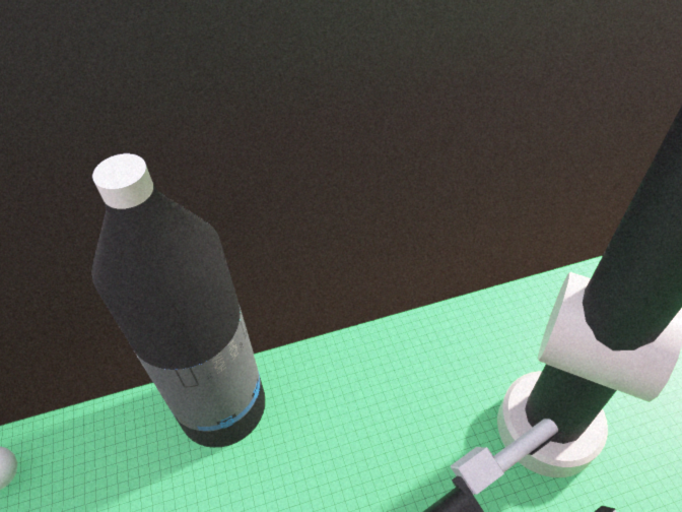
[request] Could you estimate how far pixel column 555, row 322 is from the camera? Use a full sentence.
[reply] The distance between the lens and pixel column 555, row 322 is 381 mm.
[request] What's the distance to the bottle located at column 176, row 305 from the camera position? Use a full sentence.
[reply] From the lens, the bottle located at column 176, row 305 is about 355 mm away.
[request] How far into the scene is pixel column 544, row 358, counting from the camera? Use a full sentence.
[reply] The camera is separated from pixel column 544, row 358 by 398 mm.
